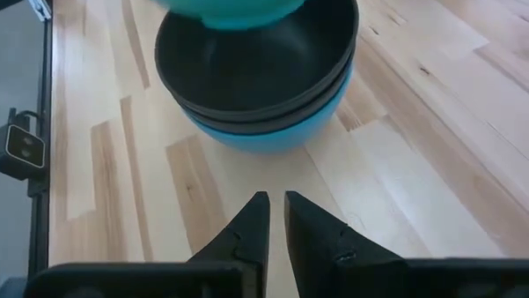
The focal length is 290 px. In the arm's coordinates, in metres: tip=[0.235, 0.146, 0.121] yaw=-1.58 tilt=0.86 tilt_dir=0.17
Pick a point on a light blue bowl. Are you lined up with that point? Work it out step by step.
Light blue bowl: at (267, 143)
Spot straight below the gripper: (295, 254)
Error right in the picture ≈ -0.012 m
Error up in the picture ≈ 0.067 m
Picture right, in the arm's axes = (cos(yaw), sin(yaw)) = (cos(-1.58), sin(-1.58)) = (-0.009, -1.000)
Picture up, in the arm's axes = (-sin(yaw), cos(yaw)) = (1.000, -0.009)
Move = error right · picture right + error up · picture up = -0.012 · (-0.009, -1.000) + 0.067 · (1.000, -0.009) = (0.067, 0.011) m
Target = tip + move = (0.235, 0.146) + (0.067, 0.011) = (0.302, 0.157) m
Distance to move = √(0.067² + 0.011²) = 0.068 m
Lined up (within 0.02 m)? 0.068 ≥ 0.02, so no
